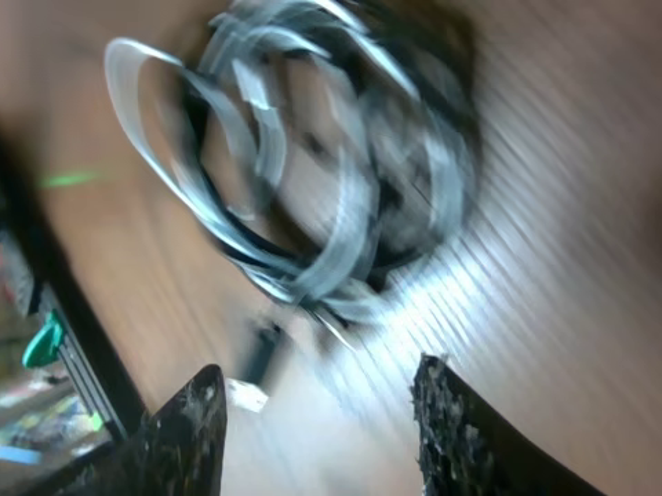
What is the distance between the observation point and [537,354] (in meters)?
0.14

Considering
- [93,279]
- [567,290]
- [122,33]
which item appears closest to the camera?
[567,290]

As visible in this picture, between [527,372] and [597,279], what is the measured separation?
37 mm

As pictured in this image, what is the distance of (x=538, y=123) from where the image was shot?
0.12 m

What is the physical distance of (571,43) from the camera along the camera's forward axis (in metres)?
0.11

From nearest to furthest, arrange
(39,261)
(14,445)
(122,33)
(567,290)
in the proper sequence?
(567,290) → (122,33) → (39,261) → (14,445)

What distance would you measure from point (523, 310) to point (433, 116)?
2.53 inches

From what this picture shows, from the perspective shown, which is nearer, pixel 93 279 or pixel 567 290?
pixel 567 290

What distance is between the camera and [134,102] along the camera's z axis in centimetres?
24.4

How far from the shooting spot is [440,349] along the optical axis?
0.521 feet

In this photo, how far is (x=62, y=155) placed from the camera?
0.32m

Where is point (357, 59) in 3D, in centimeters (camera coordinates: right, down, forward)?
(0.9, -6.0, 14.3)

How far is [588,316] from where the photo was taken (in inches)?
4.99

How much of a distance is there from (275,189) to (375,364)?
8.3cm

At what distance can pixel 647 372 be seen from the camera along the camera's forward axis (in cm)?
12.1

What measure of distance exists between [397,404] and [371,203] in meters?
0.08

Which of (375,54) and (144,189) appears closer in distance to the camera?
(375,54)

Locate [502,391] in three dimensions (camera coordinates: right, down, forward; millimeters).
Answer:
(56, 47, 148)

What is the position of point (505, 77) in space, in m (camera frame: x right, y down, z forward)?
(0.048, -0.047, 0.125)

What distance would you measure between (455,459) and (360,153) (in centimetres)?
10.3

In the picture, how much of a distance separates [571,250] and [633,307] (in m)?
0.02

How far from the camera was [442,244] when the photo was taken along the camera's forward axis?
0.15 metres

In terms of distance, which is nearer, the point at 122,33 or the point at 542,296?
the point at 542,296
